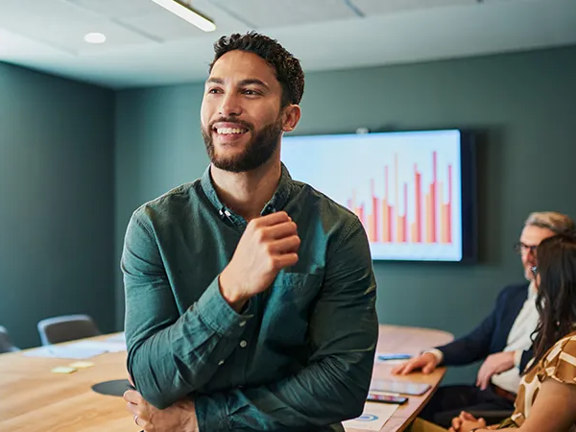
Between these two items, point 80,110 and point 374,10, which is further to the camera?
point 80,110

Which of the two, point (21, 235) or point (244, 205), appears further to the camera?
point (21, 235)

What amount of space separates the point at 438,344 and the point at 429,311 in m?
1.58

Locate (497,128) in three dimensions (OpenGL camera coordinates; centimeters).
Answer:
(156, 65, -497)

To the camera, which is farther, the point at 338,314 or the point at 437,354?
the point at 437,354

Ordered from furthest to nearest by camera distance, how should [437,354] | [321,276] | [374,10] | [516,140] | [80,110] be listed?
[80,110]
[516,140]
[374,10]
[437,354]
[321,276]

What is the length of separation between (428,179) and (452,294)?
2.94 feet

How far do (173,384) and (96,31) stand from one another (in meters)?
3.58

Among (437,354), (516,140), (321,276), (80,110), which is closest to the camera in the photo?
(321,276)

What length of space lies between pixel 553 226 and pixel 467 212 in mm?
1613

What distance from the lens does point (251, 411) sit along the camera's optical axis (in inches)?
50.3

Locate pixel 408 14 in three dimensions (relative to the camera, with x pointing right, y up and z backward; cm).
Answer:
(72, 120, -398)

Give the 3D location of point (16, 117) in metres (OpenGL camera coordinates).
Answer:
(-2.13, 0.77, -5.21)

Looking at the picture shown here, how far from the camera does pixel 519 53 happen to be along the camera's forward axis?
4923mm

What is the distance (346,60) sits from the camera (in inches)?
203

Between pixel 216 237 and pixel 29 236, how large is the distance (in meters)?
4.39

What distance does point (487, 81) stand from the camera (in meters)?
5.00

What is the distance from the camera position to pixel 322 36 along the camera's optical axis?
4.44 meters

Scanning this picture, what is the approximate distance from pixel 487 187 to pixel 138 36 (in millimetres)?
2737

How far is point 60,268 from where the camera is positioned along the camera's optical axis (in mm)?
5607

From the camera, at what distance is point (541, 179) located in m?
4.85

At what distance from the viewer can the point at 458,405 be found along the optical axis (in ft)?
11.0

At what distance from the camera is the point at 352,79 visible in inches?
213
